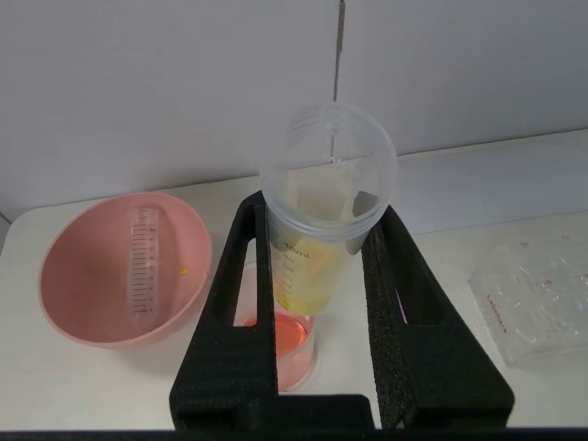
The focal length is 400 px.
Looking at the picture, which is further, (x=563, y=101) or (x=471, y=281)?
(x=563, y=101)

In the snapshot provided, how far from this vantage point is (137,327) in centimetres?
35.5

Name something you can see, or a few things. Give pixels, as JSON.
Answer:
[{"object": "beaker", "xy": [286, 343]}, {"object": "empty clear tube", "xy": [142, 263]}]

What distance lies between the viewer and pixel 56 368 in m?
0.363

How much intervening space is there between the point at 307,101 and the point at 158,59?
0.492ft

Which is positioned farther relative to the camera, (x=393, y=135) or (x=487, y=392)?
(x=393, y=135)

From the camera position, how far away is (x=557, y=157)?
0.481 meters

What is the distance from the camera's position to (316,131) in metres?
0.108

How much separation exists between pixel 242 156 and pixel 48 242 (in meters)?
0.241

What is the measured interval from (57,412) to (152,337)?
0.129 m

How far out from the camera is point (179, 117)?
0.394 meters

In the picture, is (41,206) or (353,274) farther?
(41,206)

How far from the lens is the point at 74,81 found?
342mm

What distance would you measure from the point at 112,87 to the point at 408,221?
12.86 inches

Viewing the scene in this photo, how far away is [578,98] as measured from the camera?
1.546 feet

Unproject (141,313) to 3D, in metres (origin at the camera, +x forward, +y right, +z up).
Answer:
(0.355, -0.139, -0.085)

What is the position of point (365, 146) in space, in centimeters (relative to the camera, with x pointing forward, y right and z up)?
(10.5, 1.9, 2.0)

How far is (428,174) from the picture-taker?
18.53 inches
